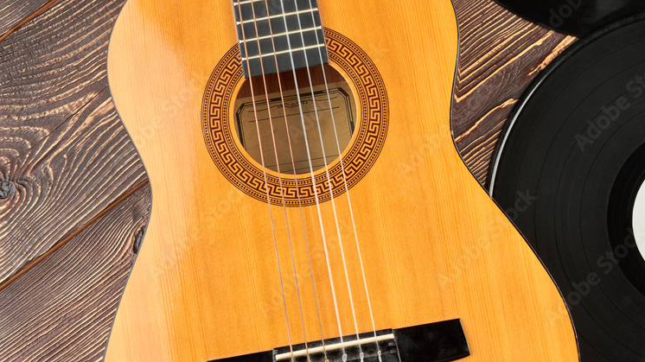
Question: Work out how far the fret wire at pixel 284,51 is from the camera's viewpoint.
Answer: 45.3 centimetres

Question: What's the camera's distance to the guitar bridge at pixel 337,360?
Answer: 41.6 centimetres

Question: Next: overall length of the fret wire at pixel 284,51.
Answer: 5.7 centimetres

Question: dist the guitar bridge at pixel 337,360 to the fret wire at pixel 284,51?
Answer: 20.4 centimetres

